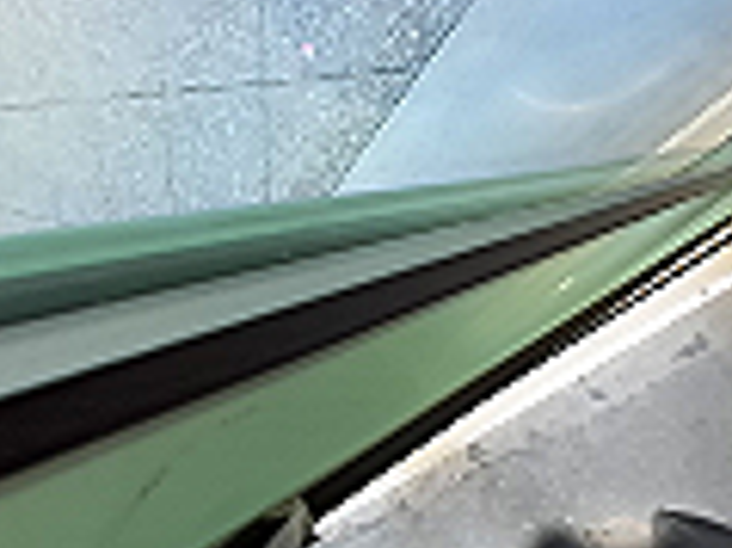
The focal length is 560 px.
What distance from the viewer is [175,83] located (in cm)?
129.5

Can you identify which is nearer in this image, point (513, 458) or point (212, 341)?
point (212, 341)

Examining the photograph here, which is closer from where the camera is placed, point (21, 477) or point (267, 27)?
point (21, 477)

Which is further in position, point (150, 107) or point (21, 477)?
point (150, 107)

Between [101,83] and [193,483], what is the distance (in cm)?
149.7

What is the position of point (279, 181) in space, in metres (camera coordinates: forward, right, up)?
(1.215, -0.185, 0.200)

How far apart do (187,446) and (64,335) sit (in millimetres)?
43

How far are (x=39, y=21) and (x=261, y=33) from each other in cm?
75.6

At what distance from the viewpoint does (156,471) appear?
6.00 inches

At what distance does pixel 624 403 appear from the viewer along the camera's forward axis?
3.398 ft

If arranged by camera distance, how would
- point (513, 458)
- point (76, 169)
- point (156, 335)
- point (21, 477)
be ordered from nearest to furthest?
point (21, 477)
point (156, 335)
point (513, 458)
point (76, 169)

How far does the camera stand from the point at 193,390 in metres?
0.15

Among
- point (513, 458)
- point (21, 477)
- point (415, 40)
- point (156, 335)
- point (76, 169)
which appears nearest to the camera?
point (21, 477)

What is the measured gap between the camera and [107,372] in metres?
0.14

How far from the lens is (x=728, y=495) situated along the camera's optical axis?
93.4 cm

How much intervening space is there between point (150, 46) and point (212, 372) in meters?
1.35

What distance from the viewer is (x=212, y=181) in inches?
52.34

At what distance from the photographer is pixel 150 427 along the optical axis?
0.14m

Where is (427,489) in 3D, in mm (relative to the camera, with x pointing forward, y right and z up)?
(1446, 161, -563)

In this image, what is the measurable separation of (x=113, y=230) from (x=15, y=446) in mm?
75

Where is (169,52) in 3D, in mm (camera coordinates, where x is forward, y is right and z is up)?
(1274, -440, 499)

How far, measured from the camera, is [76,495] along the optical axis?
0.444 feet

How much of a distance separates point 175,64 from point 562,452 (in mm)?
1201
